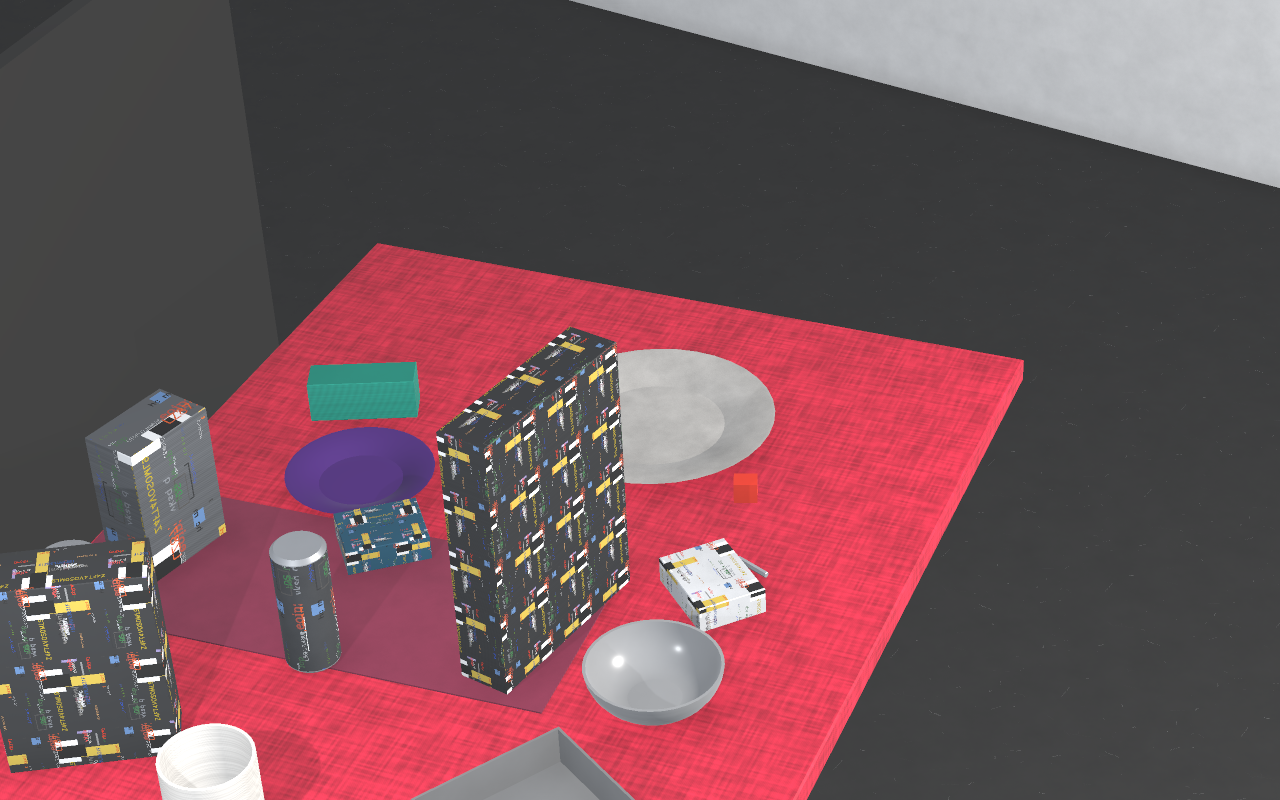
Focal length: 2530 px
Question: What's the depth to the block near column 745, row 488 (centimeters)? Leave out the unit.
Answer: 258

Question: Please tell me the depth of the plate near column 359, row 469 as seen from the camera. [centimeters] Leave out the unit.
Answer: 266

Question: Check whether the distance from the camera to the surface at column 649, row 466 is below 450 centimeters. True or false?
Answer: True.

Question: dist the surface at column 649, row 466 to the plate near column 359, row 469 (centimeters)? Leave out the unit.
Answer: 30

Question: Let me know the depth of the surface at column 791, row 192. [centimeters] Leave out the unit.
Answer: 469

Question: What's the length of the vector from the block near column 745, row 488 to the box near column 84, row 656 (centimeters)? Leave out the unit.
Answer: 70

